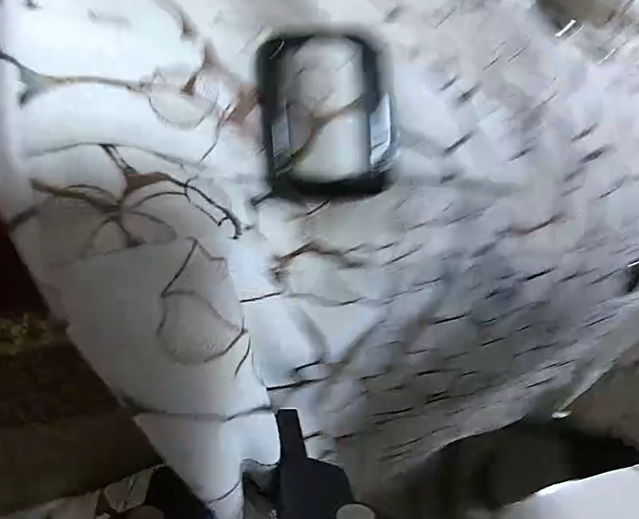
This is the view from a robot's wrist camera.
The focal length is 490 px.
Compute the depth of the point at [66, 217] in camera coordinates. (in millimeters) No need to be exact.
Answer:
about 71mm
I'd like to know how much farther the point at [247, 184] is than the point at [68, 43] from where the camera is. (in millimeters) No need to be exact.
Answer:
about 29mm
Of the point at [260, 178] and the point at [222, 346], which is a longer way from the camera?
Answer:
the point at [260, 178]
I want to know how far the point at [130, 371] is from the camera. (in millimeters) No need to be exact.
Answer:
about 72mm
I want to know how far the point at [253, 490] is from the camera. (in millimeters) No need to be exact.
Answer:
about 92mm
